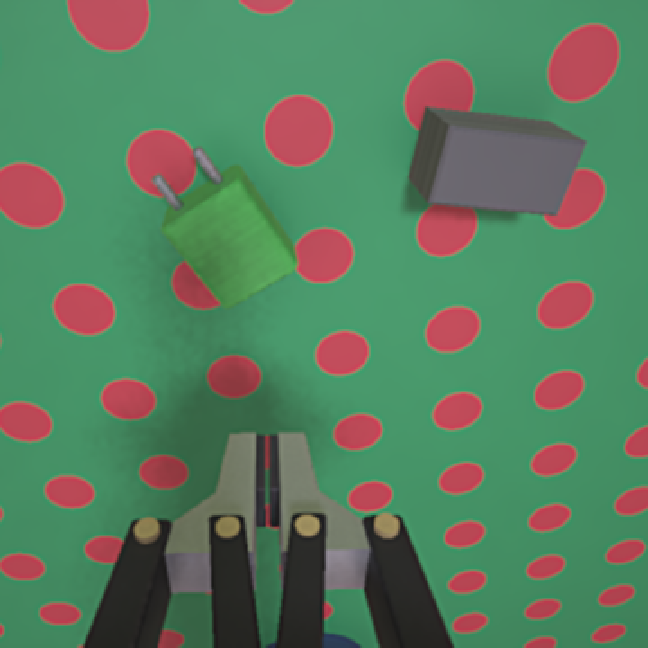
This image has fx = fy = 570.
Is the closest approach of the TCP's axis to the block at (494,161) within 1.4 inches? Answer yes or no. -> no
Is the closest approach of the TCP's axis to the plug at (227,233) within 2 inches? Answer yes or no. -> yes
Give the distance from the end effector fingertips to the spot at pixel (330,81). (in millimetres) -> approx. 146 millimetres
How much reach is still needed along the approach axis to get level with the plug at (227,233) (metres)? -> approx. 0.105 metres
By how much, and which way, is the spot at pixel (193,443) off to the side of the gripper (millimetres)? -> left: 42 millimetres
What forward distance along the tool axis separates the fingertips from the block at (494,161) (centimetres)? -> approx. 10.2 centimetres
